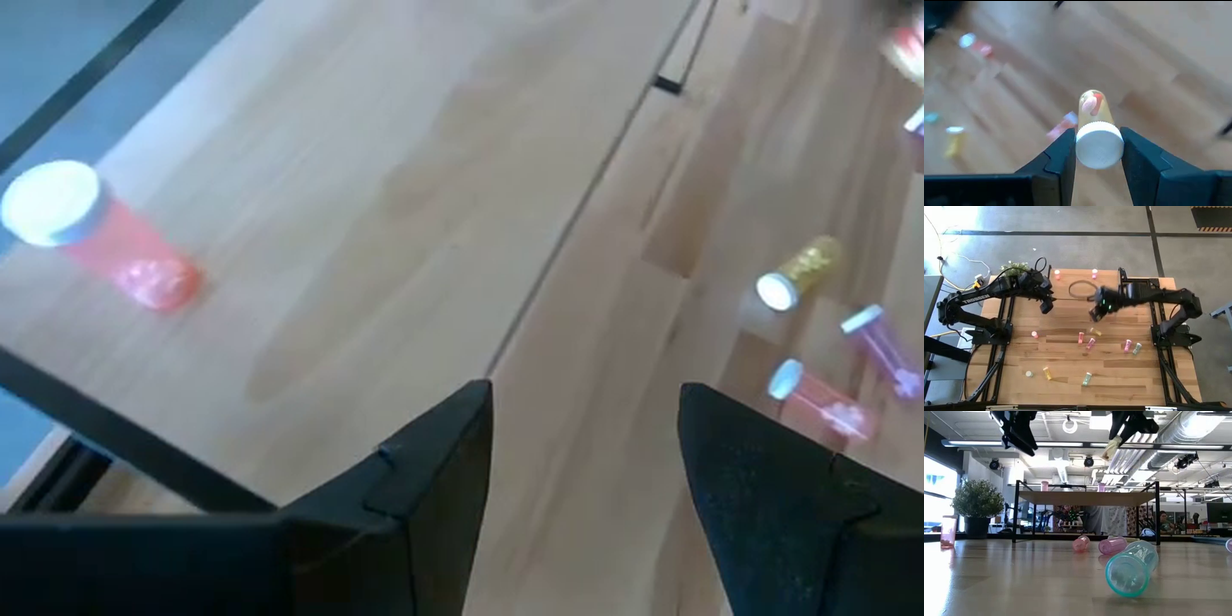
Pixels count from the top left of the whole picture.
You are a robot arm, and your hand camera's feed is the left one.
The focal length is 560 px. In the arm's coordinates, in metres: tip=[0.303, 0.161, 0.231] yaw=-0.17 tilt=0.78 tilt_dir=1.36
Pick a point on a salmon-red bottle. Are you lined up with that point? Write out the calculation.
Salmon-red bottle: at (99, 243)
Spot straight below the gripper: (549, 513)
Error right in the image ≈ -0.150 m
Error up in the image ≈ 0.064 m
Image right, in the arm's axes = (cos(yaw), sin(yaw)) = (cos(-0.17), sin(-0.17)) = (0.986, -0.169)
Image up, in the arm's axes = (-sin(yaw), cos(yaw)) = (0.169, 0.986)
Move = error right · image right + error up · image up = -0.150 · (0.986, -0.169) + 0.064 · (0.169, 0.986) = (-0.137, 0.088) m
Goal = tip + move = (0.303, 0.161) + (-0.137, 0.088) = (0.166, 0.249) m
Distance to move = √((-0.137)² + 0.088²) = 0.163 m
Lined up (within 0.02 m)? 0.163 ≥ 0.02, so no
